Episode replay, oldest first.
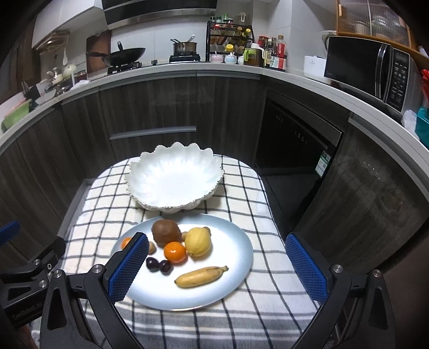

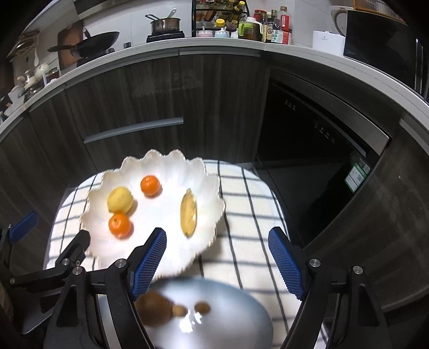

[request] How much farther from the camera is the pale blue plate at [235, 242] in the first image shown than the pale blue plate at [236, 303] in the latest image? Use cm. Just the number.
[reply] 15
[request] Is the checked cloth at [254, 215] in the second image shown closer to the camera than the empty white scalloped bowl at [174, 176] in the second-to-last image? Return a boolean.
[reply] True
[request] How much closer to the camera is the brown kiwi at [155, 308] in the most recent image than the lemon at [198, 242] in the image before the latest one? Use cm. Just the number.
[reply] 14
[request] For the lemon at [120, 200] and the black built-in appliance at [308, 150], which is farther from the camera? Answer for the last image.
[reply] black built-in appliance
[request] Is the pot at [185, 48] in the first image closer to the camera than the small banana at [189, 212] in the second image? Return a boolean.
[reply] False
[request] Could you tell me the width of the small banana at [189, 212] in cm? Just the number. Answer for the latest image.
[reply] 3
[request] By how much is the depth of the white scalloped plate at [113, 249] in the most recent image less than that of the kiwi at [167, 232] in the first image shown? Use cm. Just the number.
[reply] 7
